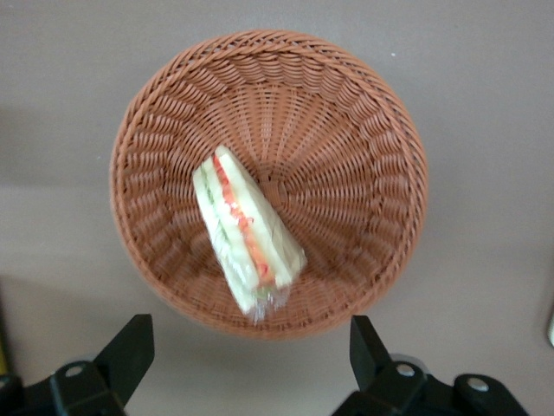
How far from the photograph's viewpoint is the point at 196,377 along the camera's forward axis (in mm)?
438

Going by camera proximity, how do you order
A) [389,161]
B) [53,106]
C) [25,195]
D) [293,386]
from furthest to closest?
[293,386], [25,195], [53,106], [389,161]

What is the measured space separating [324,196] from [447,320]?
0.22 metres

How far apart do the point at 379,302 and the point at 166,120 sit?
30.9cm

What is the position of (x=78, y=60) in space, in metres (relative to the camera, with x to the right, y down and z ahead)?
(-0.200, -0.151, 0.332)

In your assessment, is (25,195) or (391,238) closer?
(391,238)

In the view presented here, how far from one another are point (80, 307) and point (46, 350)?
0.279 feet

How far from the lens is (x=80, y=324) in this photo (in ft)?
1.38

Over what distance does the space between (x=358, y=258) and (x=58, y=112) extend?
34.9 centimetres

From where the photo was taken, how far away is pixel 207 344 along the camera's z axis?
1.385 feet

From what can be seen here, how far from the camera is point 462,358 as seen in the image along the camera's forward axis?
1.370 ft

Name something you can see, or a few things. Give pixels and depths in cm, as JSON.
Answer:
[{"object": "round brown wicker basket", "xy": [364, 157], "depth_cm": 33.9}, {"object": "sandwich", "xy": [246, 234], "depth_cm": 27.8}]

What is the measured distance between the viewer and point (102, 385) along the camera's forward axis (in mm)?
100

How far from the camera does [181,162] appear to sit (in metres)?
0.35

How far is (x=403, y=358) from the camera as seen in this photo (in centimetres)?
41.9

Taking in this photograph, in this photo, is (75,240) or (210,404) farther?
(210,404)

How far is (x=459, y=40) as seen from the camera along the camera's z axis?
31.7cm

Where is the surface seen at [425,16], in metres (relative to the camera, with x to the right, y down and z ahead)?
(0.136, -0.184, 0.312)
